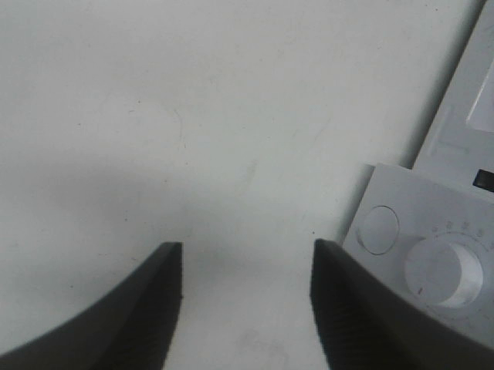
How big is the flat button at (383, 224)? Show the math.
True size ≈ 3.6 cm
Edge pixels: (366, 249), (393, 211)
Size in pixels = √((393 - 366)² + (249 - 211)²) = 47 px
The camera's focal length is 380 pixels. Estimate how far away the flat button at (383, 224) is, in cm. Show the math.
Distance from the camera = focal length · true size / size in pixels = 380 · 3.6 / 47 = 29.1 cm
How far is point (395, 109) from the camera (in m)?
0.31
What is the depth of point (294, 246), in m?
0.31
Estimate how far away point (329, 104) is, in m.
0.29
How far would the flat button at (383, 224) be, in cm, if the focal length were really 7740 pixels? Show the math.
Distance from the camera = focal length · true size / size in pixels = 7740 · 3.6 / 47 = 592.9 cm
